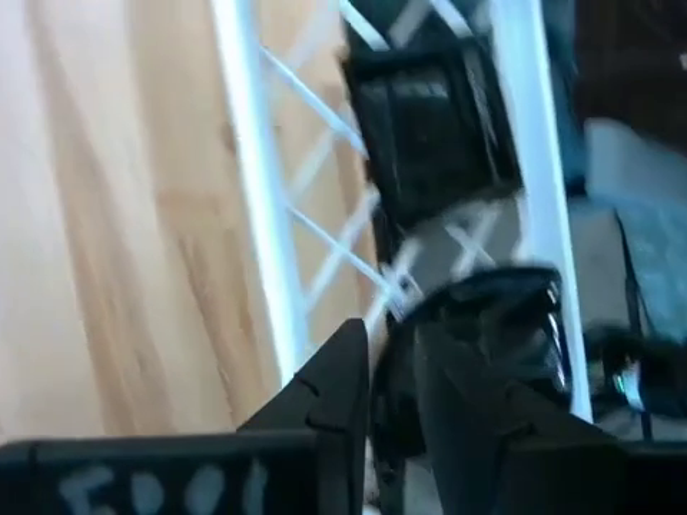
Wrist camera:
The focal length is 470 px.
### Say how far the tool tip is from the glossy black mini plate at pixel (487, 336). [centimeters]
6.2 centimeters

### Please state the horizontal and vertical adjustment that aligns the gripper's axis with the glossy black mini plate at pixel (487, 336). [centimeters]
right by 3.5 centimeters and down by 2.3 centimeters

